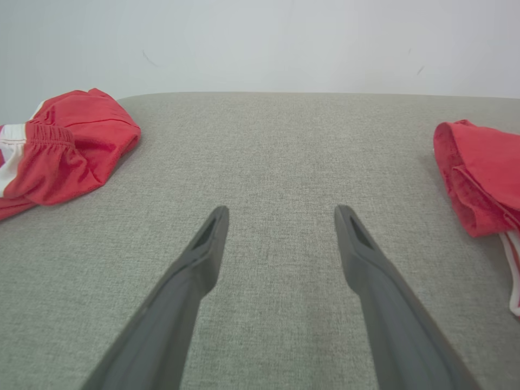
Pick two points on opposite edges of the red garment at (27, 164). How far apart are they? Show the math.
Actual span ≈ 6.5 cm
Edges: (12, 124), (43, 204)
Span in the image = sqrt((43 - 12)^2 + (204 - 124)^2) = 86 px
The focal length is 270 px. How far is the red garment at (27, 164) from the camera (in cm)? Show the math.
Distance from the camera = focal length * actual span / span in the image = 270 * 6.5 / 86 = 20.4 cm
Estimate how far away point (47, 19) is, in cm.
52.3
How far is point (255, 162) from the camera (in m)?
0.25
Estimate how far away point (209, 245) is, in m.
0.09
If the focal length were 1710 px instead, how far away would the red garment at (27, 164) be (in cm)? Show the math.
Distance from the camera = focal length * actual span / span in the image = 1710 * 6.5 / 86 = 129.2 cm
